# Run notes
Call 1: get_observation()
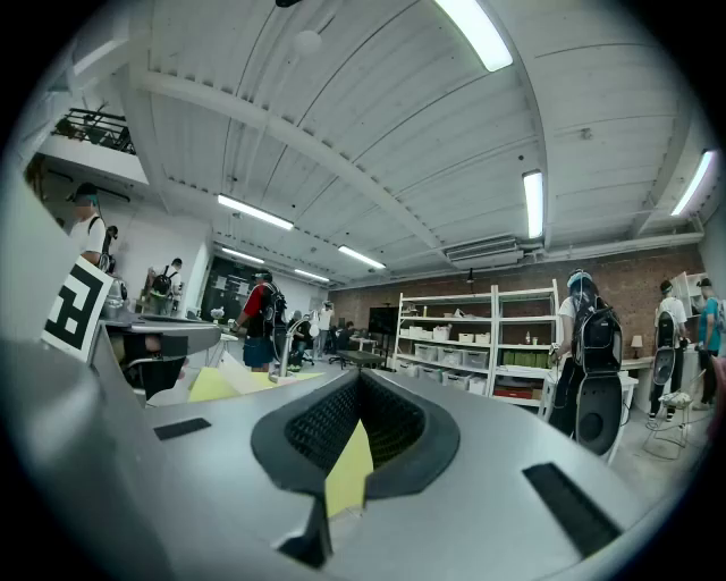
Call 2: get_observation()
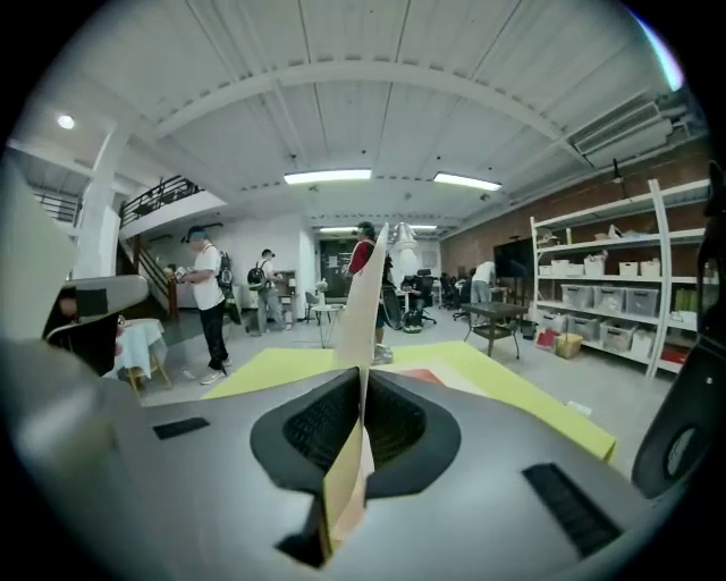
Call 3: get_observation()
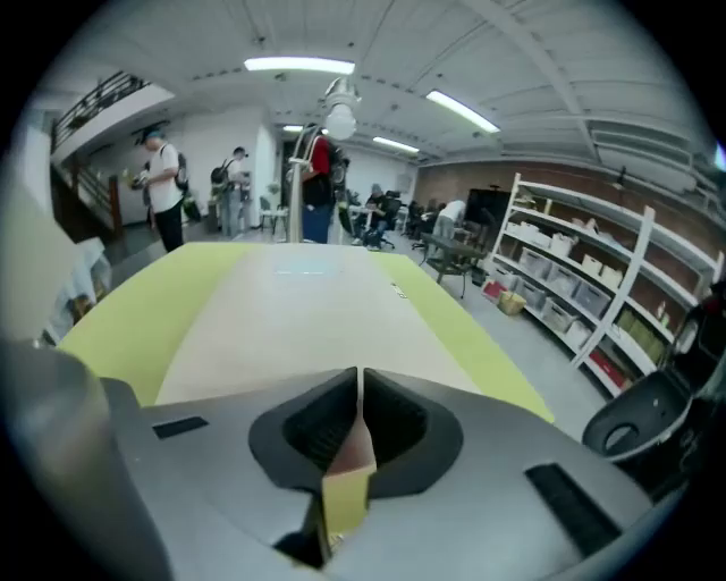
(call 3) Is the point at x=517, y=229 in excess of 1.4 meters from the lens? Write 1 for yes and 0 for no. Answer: 1
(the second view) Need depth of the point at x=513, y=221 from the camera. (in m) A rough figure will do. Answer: 3.0 meters
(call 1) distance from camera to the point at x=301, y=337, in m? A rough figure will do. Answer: 3.6 meters
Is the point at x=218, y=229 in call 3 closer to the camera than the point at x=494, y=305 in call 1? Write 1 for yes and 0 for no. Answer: 0
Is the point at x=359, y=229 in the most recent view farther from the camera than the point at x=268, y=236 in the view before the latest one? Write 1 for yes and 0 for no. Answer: 0
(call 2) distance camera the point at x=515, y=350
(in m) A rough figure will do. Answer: 1.8 meters
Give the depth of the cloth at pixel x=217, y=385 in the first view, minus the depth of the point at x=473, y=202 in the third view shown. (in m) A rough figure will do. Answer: -2.6 meters
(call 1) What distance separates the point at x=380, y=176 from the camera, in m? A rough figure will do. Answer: 1.9 meters
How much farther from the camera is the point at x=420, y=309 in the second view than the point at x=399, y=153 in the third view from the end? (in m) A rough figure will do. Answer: 1.6 meters
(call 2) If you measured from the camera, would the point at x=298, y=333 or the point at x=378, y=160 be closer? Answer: the point at x=378, y=160
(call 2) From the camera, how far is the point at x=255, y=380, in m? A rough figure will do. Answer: 0.4 meters
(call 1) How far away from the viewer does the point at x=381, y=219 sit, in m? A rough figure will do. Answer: 2.7 meters
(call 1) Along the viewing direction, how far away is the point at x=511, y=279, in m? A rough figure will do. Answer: 2.8 meters
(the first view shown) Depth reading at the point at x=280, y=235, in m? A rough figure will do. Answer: 3.7 meters
